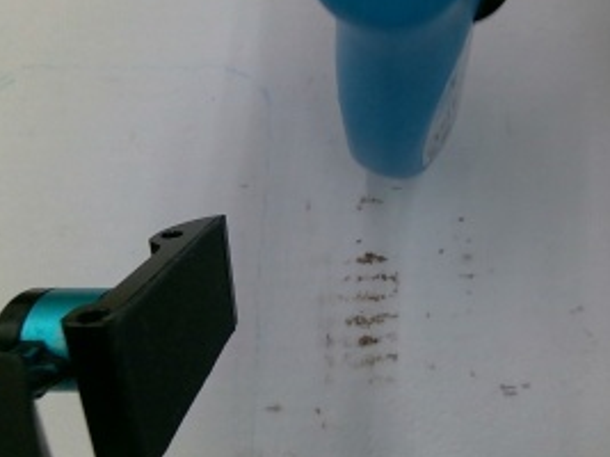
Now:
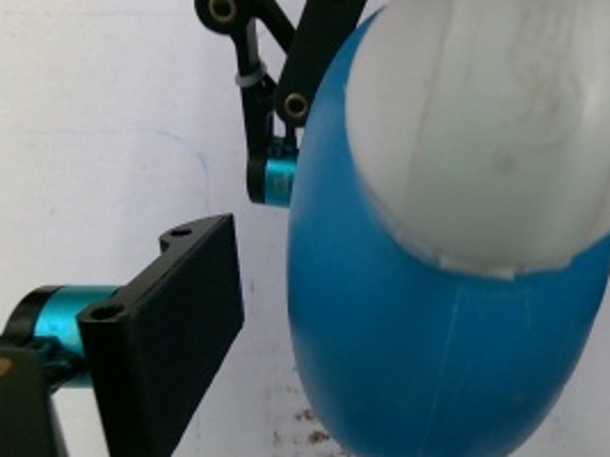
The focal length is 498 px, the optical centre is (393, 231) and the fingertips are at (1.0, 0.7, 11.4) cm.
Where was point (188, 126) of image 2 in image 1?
[252, 64]
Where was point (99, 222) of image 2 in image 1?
[172, 147]
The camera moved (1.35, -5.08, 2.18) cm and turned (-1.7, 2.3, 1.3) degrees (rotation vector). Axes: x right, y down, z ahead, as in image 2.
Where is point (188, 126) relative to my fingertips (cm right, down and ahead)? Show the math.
Match in image 1: (252, 64)
Lens distortion: small
Corrected for the turn = (252, 64) rotated by (1.7, -2.3, -1.3) degrees = (225, 49)
Shift in y = 49 - 126 = -77 px
Pixels from centre = 49 - 231 = -182 px
Depth = (focal length · move down - pixels from centre · move ahead) / shift = (498 · (-5.08) - (-182) · 2.18) / (-77) = (-2529.84 - (-396.76)) / (-77) = -2133.08 / (-77) = 27.7 cm
Right of the camera = (x - centre x) · depth / focal length = (188 - 393) · 27.7 / 498 = -11.4 cm
Down from the camera = (y - centre y) · depth / focal length = (126 - 231) · 27.7 / 498 = -5.8 cm
From the fingertips = (right, down, depth) - fingertips = (-11.4, -5.8, 27.7) - (1.0, 0.7, 11.4) = (-12.4, -6.5, 16.3) cm
Between the fingers? no
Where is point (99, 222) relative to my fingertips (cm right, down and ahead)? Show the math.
Match in image 1: (172, 147)
Lens distortion: small
Corrected for the turn = (172, 147) rotated by (1.7, -2.3, -1.3) degrees = (144, 135)
Shift in y = 135 - 222 = -87 px
Pixels from centre = 135 - 231 = -96 px
Depth = (focal length · move down - pixels from centre · move ahead) / shift = (498 · (-5.08) - (-96) · 2.18) / (-87) = (-2529.84 - (-209.28)) / (-87) = -2320.56 / (-87) = 26.7 cm
Right of the camera ≈ -15.9 cm
Down from the camera ≈ -0.4 cm
From the fingertips = (right, down, depth) - fingertips = (-15.9, -0.4, 26.7) - (1.0, 0.7, 11.4) = (-16.9, -1.1, 15.3) cm
Between the fingers? no
